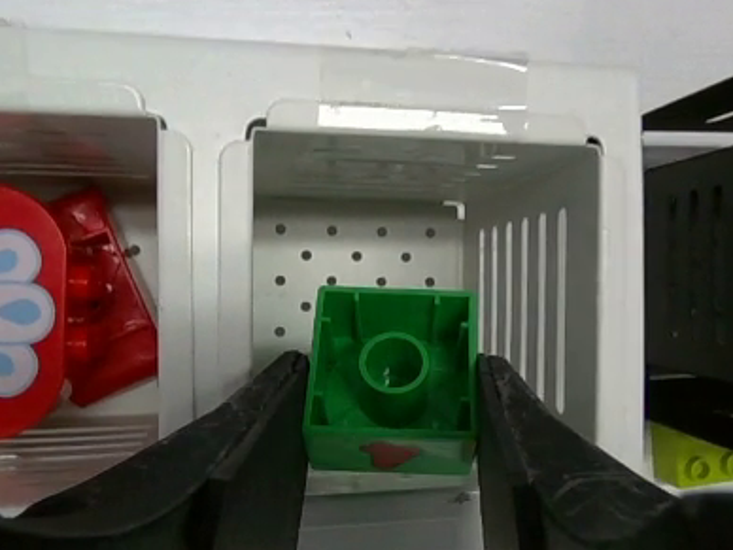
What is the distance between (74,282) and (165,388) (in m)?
0.061

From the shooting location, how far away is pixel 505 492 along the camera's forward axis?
8.9 cm

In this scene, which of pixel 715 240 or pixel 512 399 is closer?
pixel 512 399

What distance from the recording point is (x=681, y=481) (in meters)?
0.283

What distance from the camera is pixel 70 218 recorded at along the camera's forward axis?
206mm

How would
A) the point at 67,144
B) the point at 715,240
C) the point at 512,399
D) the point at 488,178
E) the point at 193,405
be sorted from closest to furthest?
the point at 512,399, the point at 193,405, the point at 67,144, the point at 488,178, the point at 715,240

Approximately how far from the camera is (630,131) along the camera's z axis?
16.1cm

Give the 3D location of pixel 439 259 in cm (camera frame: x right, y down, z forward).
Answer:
(2.7, -0.6, 27.3)

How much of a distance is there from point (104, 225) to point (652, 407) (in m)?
0.194

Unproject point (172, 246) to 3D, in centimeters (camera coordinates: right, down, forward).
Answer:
(-3.7, -0.5, 14.5)

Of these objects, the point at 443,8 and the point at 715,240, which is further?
the point at 443,8

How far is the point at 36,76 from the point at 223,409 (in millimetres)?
76

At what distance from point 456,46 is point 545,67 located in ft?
0.452

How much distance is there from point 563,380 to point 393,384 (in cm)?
5.1

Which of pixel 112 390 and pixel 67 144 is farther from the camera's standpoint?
pixel 112 390

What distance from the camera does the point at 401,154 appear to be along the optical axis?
0.549 ft

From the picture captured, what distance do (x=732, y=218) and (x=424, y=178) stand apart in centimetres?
9.4

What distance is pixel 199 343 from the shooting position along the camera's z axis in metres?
0.145

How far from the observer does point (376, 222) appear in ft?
0.888

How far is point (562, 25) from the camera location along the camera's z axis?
296 millimetres

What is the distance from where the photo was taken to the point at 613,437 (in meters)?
0.159

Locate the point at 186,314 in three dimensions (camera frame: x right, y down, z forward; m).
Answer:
(-0.034, 0.008, 0.145)

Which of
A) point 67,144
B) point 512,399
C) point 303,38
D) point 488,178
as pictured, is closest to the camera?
point 512,399
